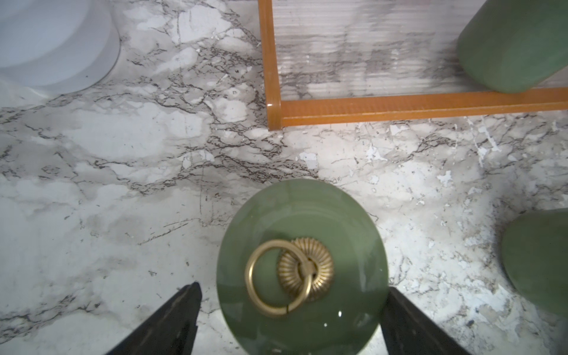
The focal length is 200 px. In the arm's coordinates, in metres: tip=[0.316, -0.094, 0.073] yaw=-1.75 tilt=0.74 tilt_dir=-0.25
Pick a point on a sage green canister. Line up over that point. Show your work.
Sage green canister: at (513, 38)
Going straight down, the gripper lands at: (287, 293)
Gap right in the picture: about 0.169 m
Gap up in the picture: about 0.158 m
Picture right, in the arm's axes = (cos(yaw), sin(yaw)) = (cos(-1.75), sin(-1.75)) = (-0.178, -0.984)
Picture up, in the arm's axes = (-sin(yaw), cos(yaw)) = (0.984, -0.178)
Move = gap right * picture right + gap up * picture up = 0.169 * (-0.178, -0.984) + 0.158 * (0.984, -0.178) = (0.125, -0.194) m
Target = tip + move = (0.316, -0.094) + (0.125, -0.194) = (0.441, -0.288) m
Distance to move = sqrt(0.125^2 + (-0.194)^2) = 0.231 m
Lined up before the move (within 0.02 m)? 0.231 >= 0.02, so no
